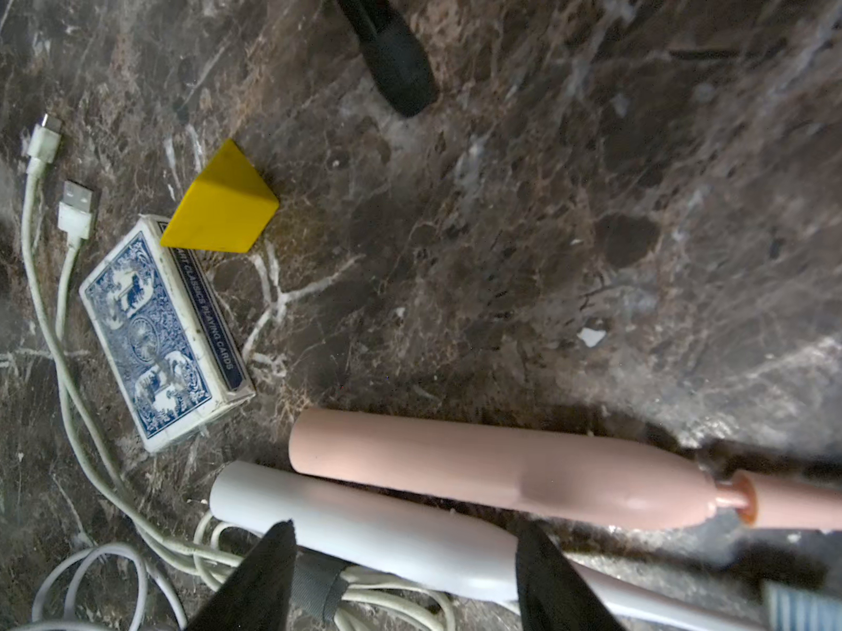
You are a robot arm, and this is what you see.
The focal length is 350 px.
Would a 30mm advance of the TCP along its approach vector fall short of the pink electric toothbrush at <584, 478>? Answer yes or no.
no
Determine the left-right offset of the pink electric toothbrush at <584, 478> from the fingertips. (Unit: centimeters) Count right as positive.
5.2
